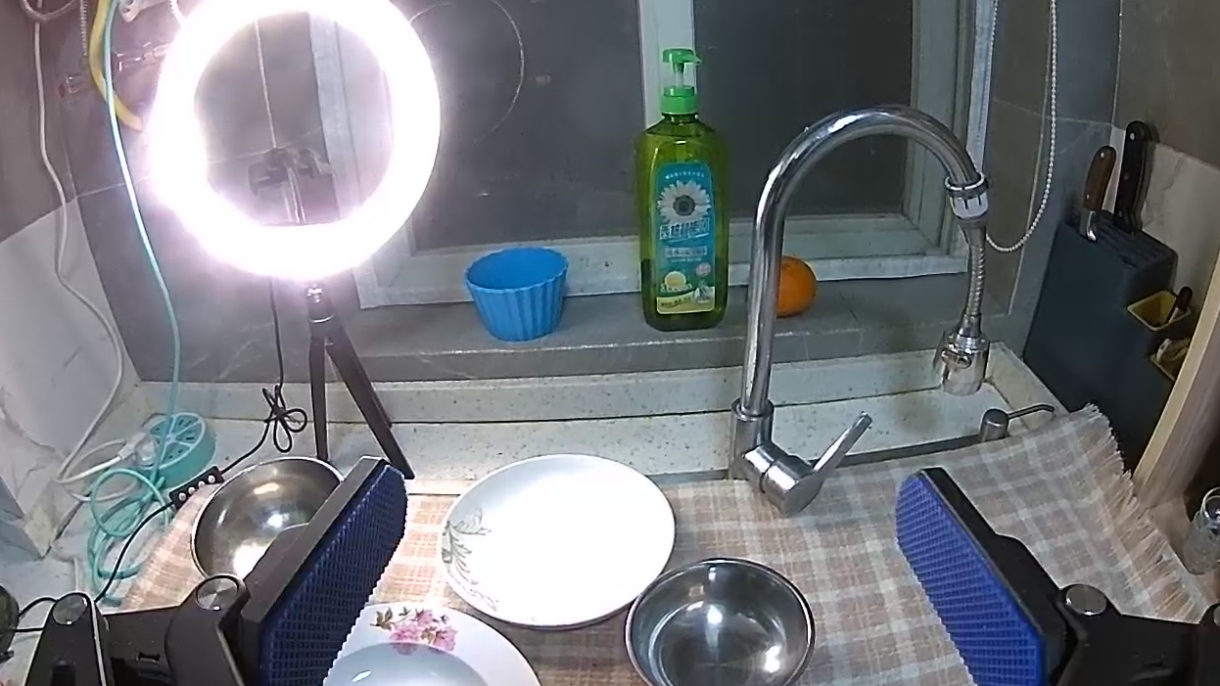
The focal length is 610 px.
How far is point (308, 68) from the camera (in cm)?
56.8
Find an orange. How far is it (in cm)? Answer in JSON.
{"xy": [799, 285], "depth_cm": 62.7}
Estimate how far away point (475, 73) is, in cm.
62.3
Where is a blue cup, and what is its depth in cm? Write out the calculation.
Position in the image: (527, 298)
Edges: (470, 295), (564, 295)
Apparent span = 564 - 470 = 94 px
Physical span: about 9.8 cm
Depth = focal length * physical span / apparent span = 610 * 9.8 / 94 = 63.6 cm
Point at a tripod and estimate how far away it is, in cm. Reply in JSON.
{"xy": [282, 170], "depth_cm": 44.9}
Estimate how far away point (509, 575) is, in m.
0.416
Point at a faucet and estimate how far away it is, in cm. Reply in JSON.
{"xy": [782, 475], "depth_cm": 45.3}
